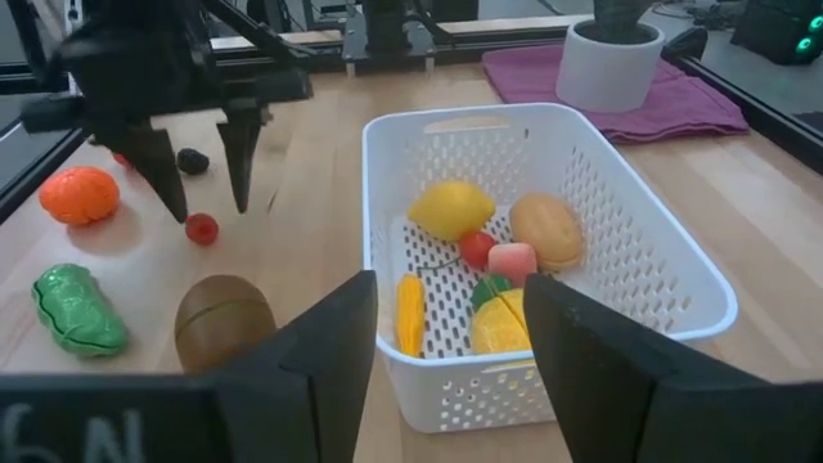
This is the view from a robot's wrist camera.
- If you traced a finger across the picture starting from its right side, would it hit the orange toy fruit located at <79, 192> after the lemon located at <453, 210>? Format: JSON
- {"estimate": "yes"}
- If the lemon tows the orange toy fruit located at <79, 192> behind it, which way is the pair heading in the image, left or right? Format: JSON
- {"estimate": "right"}
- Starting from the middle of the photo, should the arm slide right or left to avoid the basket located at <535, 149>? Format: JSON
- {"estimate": "left"}
